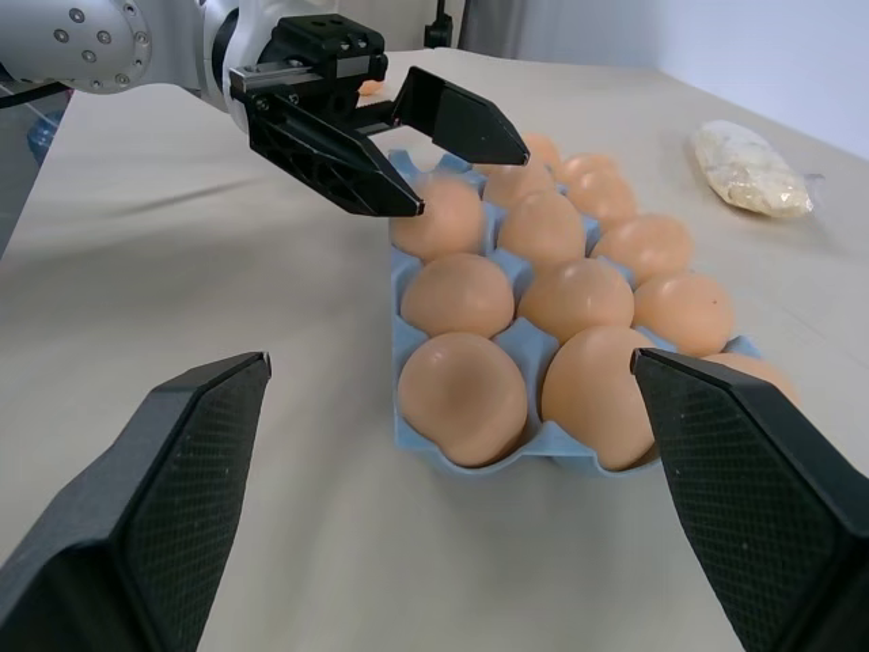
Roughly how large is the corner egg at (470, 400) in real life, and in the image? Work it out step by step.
Actual size ~ 4.2 cm
Endpoints: (416, 352), (517, 442)
Size in the image = sqrt((517 - 416)**2 + (442 - 352)**2) = 135 px
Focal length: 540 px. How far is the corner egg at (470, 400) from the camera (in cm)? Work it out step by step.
Distance from the camera = focal length * actual size / size in the image = 540 * 4.2 / 135 = 16.8 cm
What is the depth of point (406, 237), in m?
0.24
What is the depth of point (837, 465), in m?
0.06
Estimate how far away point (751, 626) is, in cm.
6.9
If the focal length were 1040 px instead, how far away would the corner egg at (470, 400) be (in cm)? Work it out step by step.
Distance from the camera = focal length * actual size / size in the image = 1040 * 4.2 / 135 = 32.4 cm
